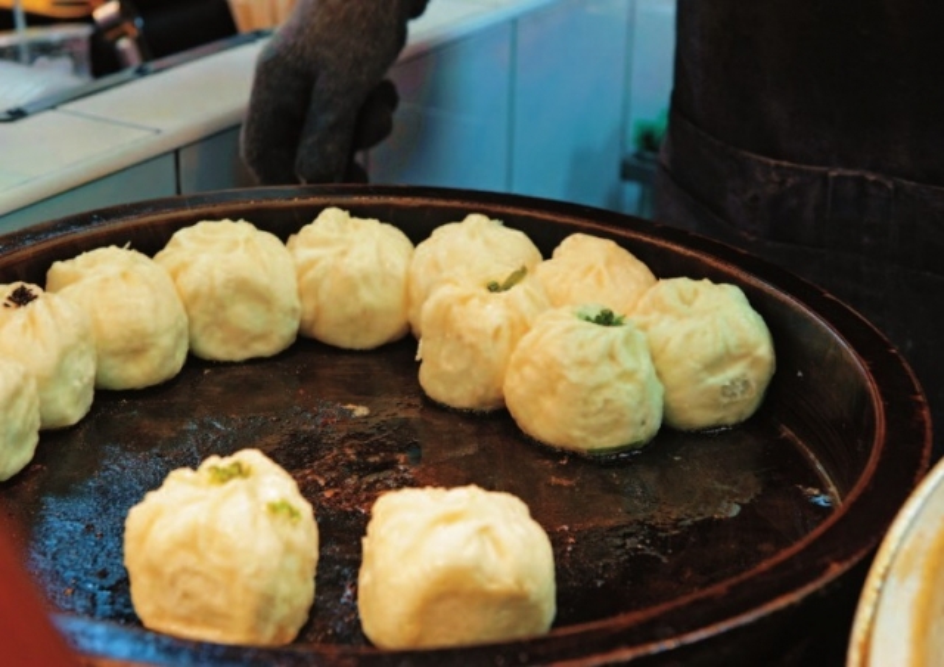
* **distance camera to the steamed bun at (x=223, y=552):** 64.7 centimeters
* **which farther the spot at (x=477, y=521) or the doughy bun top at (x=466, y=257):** the doughy bun top at (x=466, y=257)
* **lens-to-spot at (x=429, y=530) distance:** 65.2 centimeters
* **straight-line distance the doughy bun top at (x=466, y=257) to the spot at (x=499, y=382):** 7.9 centimeters
